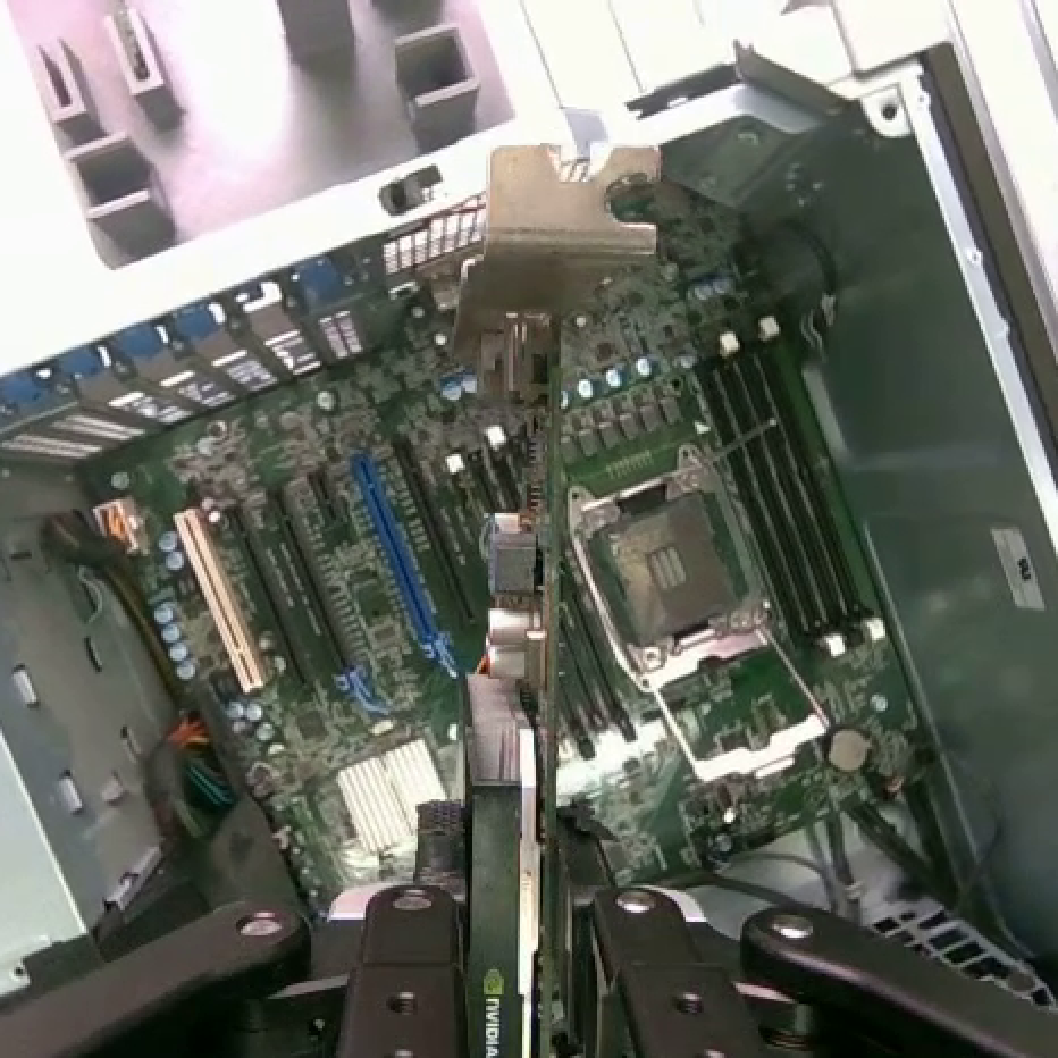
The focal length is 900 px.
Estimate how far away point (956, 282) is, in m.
0.28
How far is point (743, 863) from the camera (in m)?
0.43
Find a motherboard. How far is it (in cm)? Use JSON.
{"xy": [309, 527], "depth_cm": 41.1}
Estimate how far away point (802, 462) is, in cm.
41.8
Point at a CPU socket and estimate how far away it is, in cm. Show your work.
Location: (661, 550)
Edges: (638, 485), (702, 660)
Span in pixels = √((702 − 638)² + (660 − 485)²) = 186 px
True span ≈ 8.6 cm
Distance = focal length × true span ÷ span in pixels = 900 × 8.6 ÷ 186 = 41.6 cm
